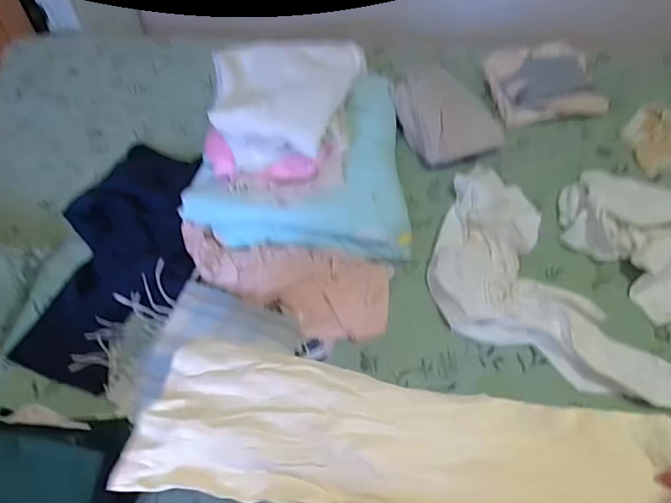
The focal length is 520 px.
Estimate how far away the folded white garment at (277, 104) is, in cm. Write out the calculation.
Edge pixels: (215, 69), (365, 69)
Actual span: about 29.6 cm
Apparent span = 365 - 215 = 150 px
Depth = focal length * actual span / apparent span = 520 * 29.6 / 150 = 102.6 cm
